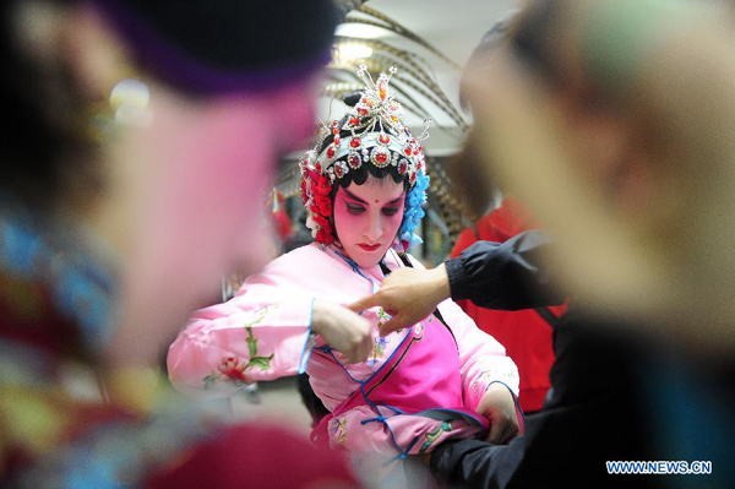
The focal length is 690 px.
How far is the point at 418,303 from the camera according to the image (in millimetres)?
865

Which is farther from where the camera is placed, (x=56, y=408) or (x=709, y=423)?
(x=709, y=423)

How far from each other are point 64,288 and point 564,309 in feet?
1.77

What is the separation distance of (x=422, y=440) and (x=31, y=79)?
2.07 ft

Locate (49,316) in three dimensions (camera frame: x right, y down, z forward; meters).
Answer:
(-0.30, 0.07, 0.65)

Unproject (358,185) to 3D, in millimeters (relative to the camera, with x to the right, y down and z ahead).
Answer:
(-13, -82, 953)

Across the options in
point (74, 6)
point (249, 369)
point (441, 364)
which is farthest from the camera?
point (441, 364)

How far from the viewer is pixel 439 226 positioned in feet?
3.42

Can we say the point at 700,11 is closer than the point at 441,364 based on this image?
Yes

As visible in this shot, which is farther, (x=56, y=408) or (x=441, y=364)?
(x=441, y=364)

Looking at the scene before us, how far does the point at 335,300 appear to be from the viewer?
0.87 meters

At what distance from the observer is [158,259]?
69 centimetres

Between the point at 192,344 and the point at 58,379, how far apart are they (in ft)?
0.46

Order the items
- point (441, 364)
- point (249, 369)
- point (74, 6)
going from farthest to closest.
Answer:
1. point (441, 364)
2. point (249, 369)
3. point (74, 6)

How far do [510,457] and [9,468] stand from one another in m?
0.53

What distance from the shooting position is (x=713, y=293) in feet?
2.47

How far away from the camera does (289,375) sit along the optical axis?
81 centimetres

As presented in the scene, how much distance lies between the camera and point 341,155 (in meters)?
0.96

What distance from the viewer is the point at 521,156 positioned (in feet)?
2.60

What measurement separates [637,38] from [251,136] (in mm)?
426

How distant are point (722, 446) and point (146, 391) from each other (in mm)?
650

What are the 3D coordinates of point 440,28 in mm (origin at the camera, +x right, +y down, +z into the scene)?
(98, -290, 924)

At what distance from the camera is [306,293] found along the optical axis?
896 millimetres
